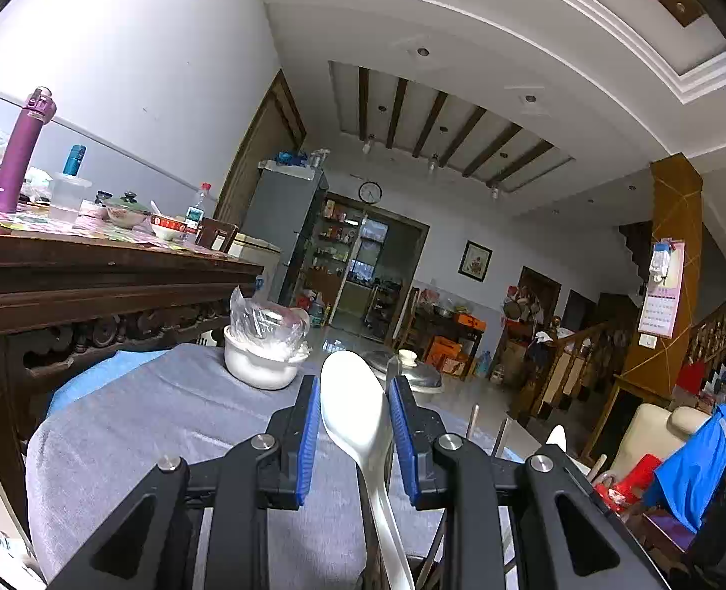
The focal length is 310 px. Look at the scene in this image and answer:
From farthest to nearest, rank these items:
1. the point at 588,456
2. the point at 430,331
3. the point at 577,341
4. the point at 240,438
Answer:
the point at 430,331
the point at 577,341
the point at 588,456
the point at 240,438

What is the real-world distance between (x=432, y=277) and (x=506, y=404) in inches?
89.98

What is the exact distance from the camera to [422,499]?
0.061 meters

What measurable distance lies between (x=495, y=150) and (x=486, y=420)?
2906 mm

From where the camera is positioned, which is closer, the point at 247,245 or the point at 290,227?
the point at 247,245

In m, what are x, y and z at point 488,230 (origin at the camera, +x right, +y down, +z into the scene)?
(2.126, -1.102, 4.821)

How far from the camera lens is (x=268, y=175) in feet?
9.695

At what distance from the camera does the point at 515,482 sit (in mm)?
62

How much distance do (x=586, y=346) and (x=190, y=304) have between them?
371.7 centimetres

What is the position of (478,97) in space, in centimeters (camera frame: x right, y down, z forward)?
(102.9, -174.1, 217.2)

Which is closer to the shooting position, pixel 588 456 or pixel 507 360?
pixel 588 456

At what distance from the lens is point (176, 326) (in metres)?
0.612

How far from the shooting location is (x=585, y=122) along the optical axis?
174.9 cm

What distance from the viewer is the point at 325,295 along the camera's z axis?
477.7 centimetres

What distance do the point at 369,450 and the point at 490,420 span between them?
306.6 centimetres

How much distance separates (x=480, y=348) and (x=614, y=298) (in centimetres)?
299.4

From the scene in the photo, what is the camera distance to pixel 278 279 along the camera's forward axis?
296.4 cm

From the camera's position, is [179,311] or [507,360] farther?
[507,360]

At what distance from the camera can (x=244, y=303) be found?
21.90 inches

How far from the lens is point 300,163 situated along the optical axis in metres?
3.026

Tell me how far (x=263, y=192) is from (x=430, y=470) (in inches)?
128.62

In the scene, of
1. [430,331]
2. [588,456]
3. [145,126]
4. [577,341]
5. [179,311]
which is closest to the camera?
[179,311]

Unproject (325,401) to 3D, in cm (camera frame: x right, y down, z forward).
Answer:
(-1.4, 4.0, 10.9)
